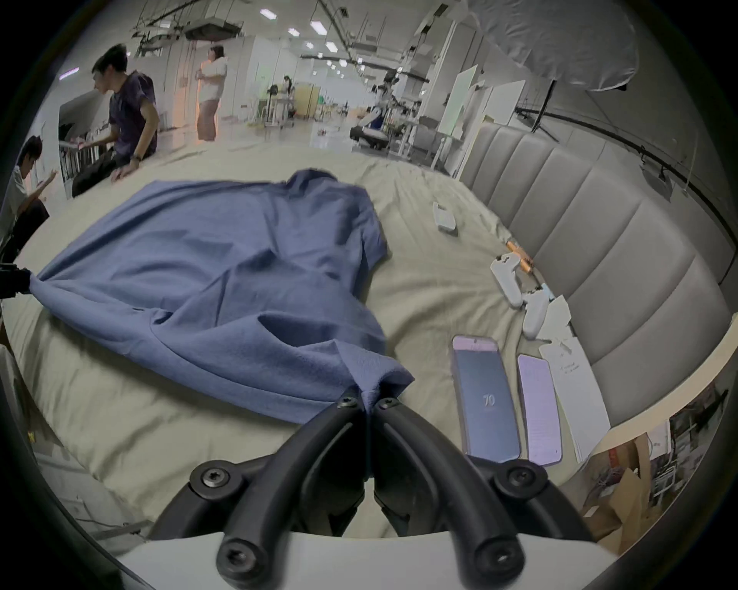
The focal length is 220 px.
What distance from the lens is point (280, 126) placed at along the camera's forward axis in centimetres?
382.9

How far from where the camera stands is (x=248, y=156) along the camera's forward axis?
1.836 feet

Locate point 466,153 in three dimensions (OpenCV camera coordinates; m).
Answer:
(1.463, -2.137, 2.613)

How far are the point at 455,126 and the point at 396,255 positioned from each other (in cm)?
371.8

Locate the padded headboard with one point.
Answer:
[597,248]

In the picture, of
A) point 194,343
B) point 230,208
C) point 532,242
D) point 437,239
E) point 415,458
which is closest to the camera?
point 415,458

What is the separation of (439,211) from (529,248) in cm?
28.6

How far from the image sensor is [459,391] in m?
0.20

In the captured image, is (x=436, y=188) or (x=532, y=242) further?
(x=436, y=188)

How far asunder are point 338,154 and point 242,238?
65.8cm

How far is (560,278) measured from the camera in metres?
0.39

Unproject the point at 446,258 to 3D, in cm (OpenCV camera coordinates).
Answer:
(14.0, -6.7, 37.8)

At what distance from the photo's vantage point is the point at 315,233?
1.027 feet

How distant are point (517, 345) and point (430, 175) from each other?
0.81 m

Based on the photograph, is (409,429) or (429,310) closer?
(409,429)

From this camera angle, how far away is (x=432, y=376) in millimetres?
217

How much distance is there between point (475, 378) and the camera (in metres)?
0.22

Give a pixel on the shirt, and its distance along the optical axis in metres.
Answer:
(223, 262), 0.238 metres

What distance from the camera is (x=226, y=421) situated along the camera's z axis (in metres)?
0.14
